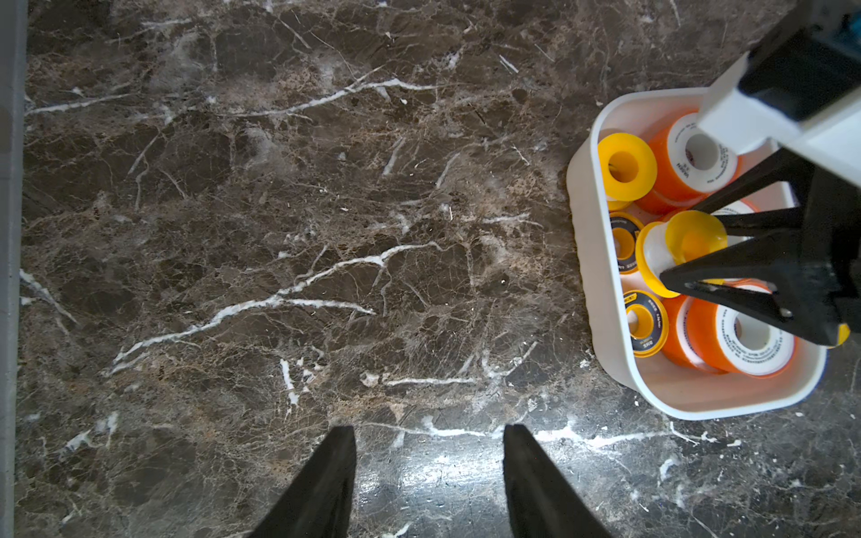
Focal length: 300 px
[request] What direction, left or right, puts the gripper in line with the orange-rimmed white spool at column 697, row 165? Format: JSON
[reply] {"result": "right"}
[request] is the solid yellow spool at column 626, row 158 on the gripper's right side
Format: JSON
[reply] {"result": true}
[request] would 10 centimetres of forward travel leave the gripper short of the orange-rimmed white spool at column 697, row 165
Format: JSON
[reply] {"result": true}
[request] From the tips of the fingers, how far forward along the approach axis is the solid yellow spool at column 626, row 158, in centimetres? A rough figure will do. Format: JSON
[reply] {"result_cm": 22}
